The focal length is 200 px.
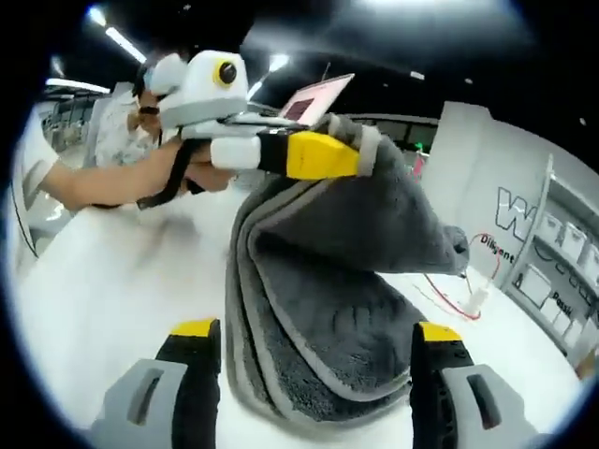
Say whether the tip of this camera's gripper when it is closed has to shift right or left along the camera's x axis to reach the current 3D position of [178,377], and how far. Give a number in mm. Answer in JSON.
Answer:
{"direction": "left", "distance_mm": 62}

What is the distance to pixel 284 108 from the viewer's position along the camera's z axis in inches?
23.95

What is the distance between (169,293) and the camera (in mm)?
127

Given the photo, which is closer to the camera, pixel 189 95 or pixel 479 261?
pixel 189 95

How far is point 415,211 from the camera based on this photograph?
10.8 centimetres

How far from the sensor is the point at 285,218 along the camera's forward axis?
0.486ft

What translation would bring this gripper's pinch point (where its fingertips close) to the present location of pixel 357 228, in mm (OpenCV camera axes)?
(22, -59, 10)

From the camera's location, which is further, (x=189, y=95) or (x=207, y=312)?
(x=207, y=312)

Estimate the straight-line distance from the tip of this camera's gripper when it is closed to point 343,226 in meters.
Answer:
0.06

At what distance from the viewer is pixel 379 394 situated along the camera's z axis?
8.4 centimetres

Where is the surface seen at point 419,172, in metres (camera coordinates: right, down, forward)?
(1.454, -0.822, 2.283)

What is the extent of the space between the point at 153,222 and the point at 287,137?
0.734 feet

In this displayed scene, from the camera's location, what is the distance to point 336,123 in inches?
4.08

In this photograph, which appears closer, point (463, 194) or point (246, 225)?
point (246, 225)

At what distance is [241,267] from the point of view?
16.3 centimetres

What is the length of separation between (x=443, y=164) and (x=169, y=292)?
2788 millimetres

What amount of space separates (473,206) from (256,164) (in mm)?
2688

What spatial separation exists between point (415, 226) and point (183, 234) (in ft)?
0.79

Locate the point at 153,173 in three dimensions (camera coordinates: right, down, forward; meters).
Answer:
(-0.139, -0.053, 0.128)

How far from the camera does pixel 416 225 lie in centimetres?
11.3

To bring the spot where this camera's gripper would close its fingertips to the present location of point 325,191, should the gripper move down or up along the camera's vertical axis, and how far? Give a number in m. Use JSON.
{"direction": "up", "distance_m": 0.082}

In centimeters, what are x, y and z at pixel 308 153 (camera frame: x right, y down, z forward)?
(-0.2, -4.3, 10.1)

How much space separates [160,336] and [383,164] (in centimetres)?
17.7

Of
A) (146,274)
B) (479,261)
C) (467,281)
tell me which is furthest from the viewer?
(479,261)

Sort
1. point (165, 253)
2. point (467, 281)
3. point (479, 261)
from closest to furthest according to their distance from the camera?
point (165, 253) < point (467, 281) < point (479, 261)

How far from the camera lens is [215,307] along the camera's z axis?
13.8 centimetres

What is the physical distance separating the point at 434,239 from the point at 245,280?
5.62 inches
